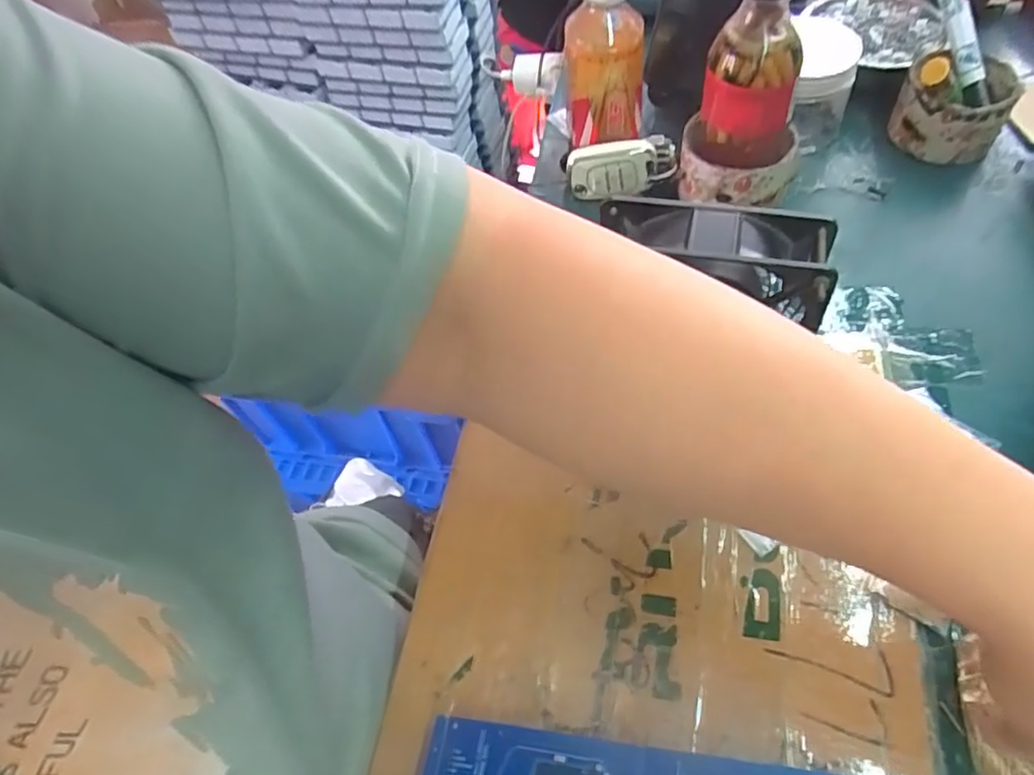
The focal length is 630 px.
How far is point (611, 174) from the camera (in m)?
0.48
